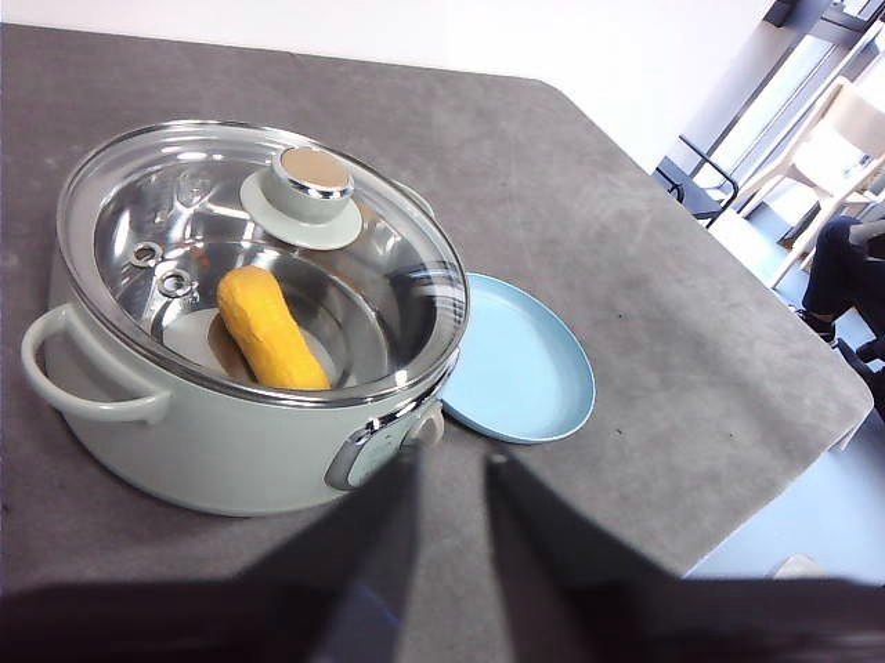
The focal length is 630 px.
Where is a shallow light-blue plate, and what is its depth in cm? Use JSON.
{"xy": [520, 386], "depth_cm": 57.9}
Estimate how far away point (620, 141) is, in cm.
154.2
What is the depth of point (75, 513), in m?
0.366
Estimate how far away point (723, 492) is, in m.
0.605
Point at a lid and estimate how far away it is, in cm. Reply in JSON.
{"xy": [376, 300], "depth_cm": 48.1}
